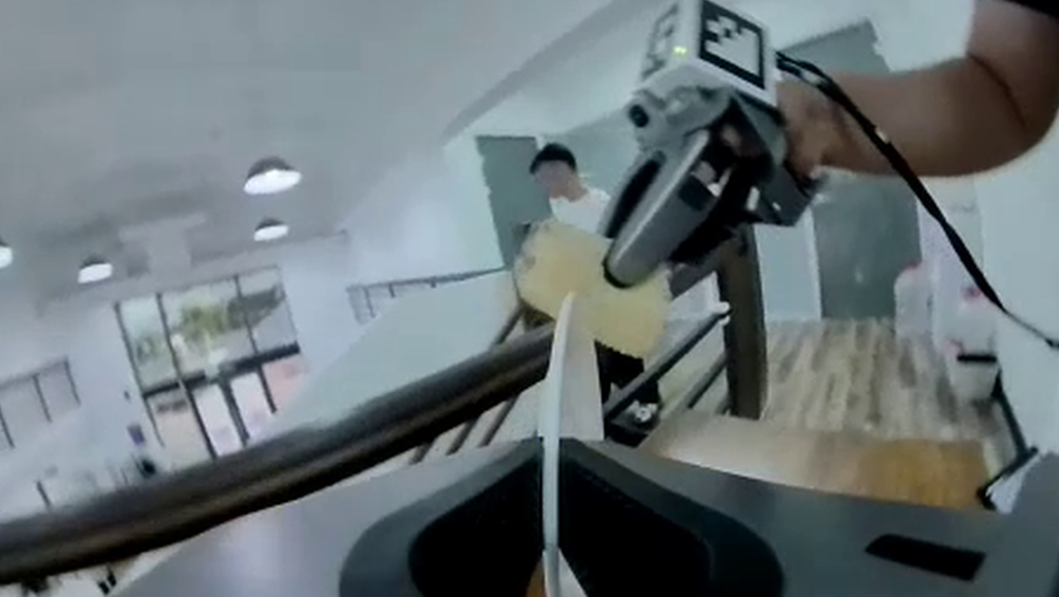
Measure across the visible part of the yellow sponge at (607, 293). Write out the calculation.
Real span ≈ 9.5 cm
Edges: (521, 249), (666, 324)
Apparent span = sqrt((666 - 521)^2 + (324 - 249)^2) = 163 px
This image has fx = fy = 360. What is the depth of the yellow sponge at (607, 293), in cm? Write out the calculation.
Depth = focal length * real span / apparent span = 360 * 9.5 / 163 = 21.0 cm
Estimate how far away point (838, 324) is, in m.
2.543
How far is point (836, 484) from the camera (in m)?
0.415
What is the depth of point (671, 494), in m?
0.068
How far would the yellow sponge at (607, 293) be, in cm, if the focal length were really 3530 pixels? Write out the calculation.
Depth = focal length * real span / apparent span = 3530 * 9.5 / 163 = 205.7 cm
